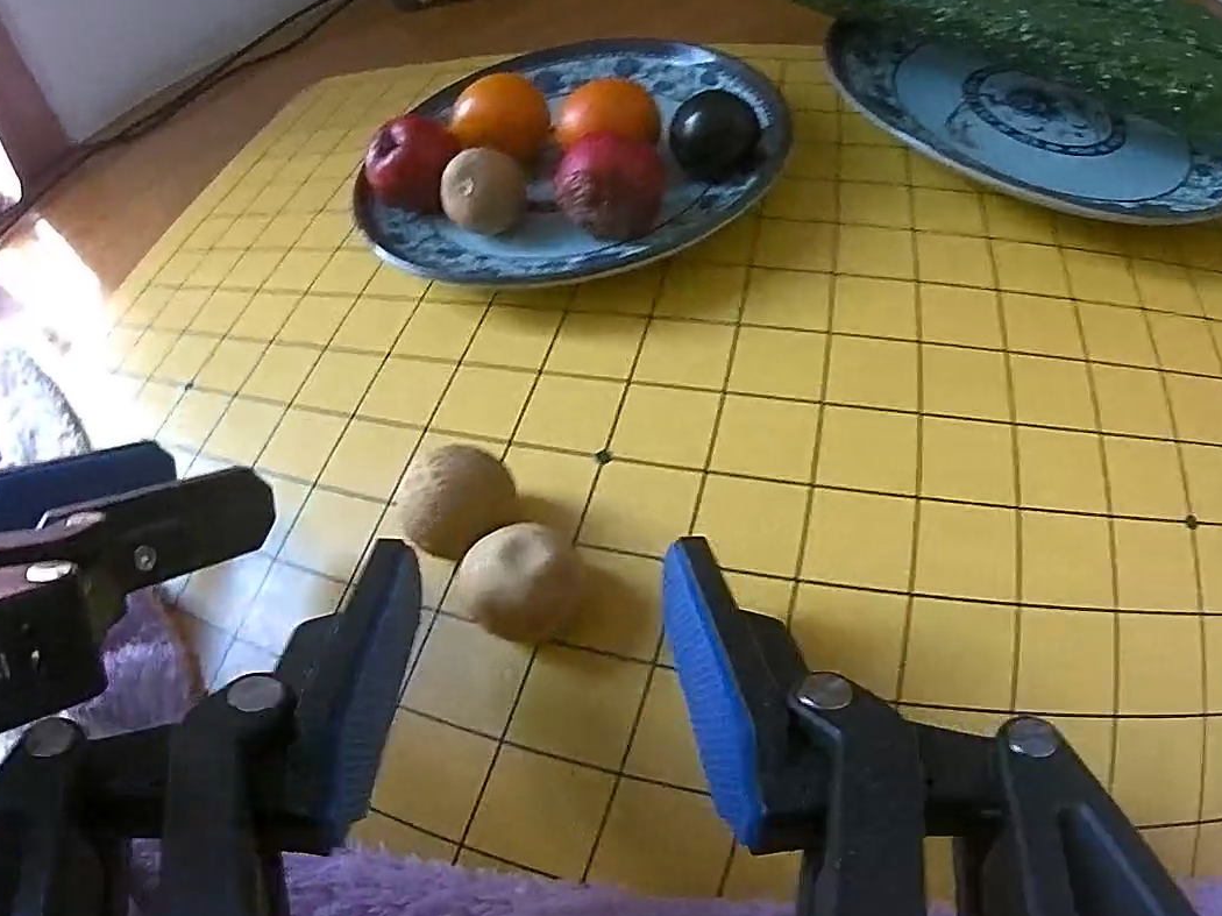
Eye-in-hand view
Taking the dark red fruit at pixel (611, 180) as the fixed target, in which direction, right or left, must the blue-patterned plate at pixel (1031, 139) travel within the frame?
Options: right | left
left
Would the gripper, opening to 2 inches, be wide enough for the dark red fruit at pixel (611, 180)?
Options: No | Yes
Yes
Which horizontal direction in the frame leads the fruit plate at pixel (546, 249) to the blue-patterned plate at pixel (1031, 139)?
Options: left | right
right
